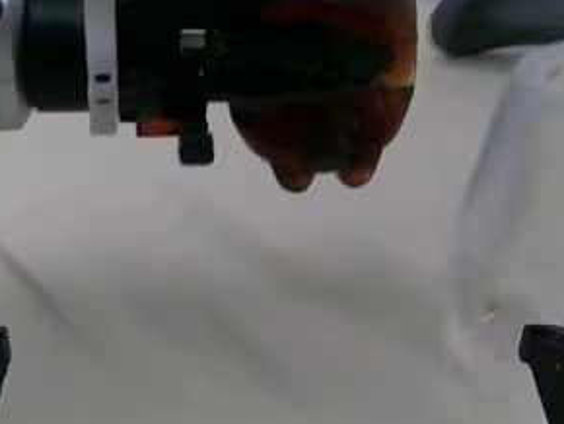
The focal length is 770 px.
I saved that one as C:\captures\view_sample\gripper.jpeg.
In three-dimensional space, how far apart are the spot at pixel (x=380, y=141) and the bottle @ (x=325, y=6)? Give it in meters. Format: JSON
{"estimate_m": 0.059}
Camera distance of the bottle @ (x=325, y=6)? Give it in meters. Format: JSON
{"estimate_m": 0.274}
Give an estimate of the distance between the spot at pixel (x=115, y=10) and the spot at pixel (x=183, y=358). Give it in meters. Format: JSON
{"estimate_m": 0.150}
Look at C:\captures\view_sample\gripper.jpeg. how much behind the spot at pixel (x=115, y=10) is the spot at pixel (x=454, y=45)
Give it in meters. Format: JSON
{"estimate_m": 0.392}
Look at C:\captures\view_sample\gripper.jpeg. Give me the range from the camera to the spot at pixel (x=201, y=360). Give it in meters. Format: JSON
{"estimate_m": 0.330}
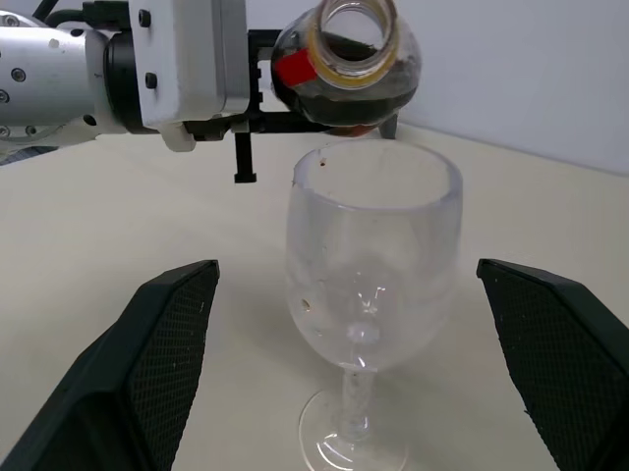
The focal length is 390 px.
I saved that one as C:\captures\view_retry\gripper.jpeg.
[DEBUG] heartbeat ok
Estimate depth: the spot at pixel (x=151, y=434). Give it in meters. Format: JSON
{"estimate_m": 0.063}
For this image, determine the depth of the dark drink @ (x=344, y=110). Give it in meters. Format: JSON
{"estimate_m": 0.156}
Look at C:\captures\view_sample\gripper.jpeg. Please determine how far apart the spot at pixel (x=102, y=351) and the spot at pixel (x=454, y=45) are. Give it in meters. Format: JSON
{"estimate_m": 0.440}
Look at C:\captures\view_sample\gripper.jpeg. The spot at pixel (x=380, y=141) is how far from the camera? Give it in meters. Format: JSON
{"estimate_m": 0.307}
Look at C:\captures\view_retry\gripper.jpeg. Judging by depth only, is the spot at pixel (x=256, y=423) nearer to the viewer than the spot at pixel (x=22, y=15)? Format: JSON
{"estimate": false}
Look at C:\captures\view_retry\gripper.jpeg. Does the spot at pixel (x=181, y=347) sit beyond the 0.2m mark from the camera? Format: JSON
{"estimate": false}
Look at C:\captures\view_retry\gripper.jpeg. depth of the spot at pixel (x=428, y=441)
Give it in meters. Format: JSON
{"estimate_m": 0.225}
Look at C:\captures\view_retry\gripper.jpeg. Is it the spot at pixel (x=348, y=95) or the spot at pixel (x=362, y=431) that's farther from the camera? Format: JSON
{"estimate": "spot at pixel (x=362, y=431)"}
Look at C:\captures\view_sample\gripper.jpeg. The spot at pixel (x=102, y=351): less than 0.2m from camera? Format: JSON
{"estimate": false}
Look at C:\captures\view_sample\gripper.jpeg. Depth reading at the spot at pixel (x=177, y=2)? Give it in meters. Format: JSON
{"estimate_m": 0.271}
